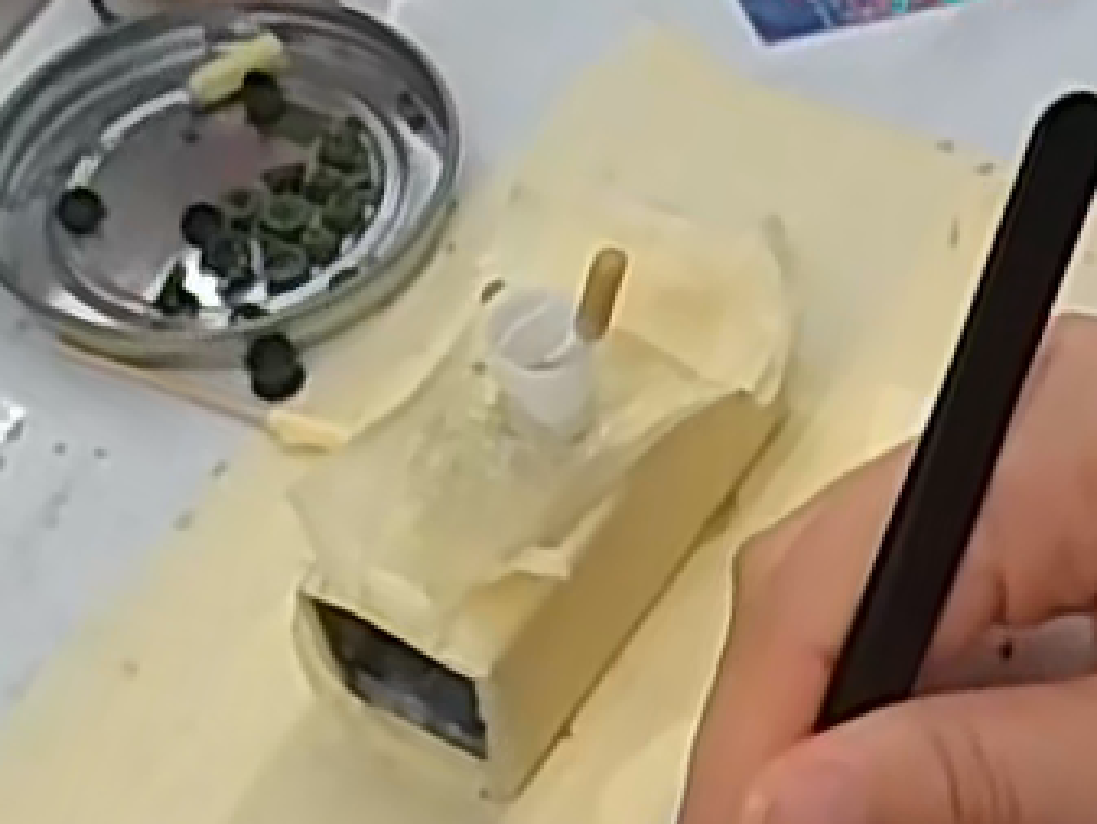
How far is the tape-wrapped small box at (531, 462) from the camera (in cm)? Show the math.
Endpoints: (743, 227), (380, 731)
True span ~ 8.6 cm
Apparent span = sqrt((743 - 380)**2 + (731 - 227)**2) = 621 px
Focal length ~ 2030 px
Distance from the camera = focal length * true span / apparent span = 2030 * 8.6 / 621 = 28.1 cm
